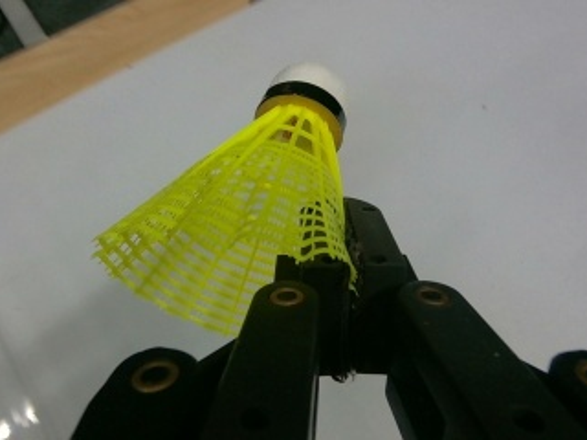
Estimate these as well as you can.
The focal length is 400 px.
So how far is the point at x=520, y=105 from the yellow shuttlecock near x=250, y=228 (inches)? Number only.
10.6
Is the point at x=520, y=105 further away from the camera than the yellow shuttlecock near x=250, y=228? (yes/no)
Yes
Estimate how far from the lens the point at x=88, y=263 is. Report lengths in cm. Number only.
23.8
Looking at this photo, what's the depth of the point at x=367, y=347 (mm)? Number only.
81
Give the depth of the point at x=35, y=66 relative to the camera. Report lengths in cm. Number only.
32.2
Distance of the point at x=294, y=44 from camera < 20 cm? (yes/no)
No
